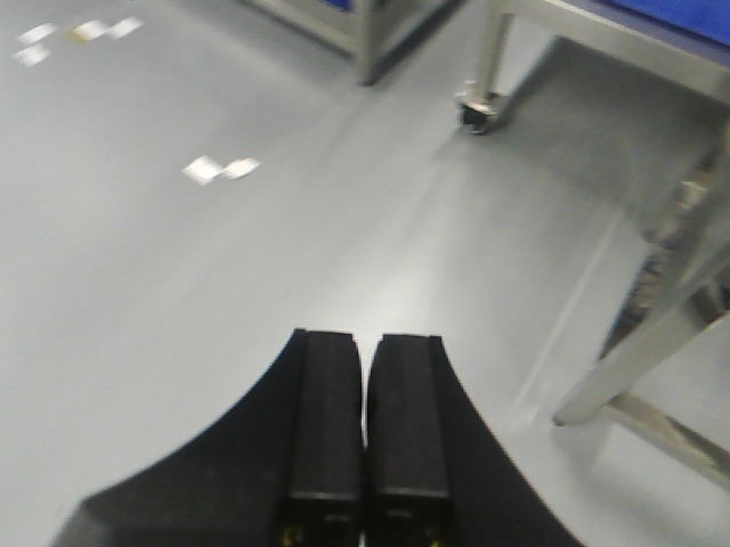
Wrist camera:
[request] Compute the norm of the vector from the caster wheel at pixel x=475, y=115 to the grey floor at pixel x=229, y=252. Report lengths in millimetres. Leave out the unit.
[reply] 637
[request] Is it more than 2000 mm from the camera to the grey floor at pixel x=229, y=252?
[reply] No
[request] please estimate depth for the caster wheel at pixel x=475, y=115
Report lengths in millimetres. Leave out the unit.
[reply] 1312
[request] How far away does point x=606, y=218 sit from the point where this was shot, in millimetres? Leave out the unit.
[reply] 1217
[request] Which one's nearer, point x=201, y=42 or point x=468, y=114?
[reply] point x=468, y=114
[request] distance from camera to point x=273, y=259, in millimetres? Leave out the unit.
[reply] 1172
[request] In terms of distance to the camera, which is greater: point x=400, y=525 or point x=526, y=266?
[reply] point x=526, y=266
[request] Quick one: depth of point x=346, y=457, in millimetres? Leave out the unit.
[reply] 93
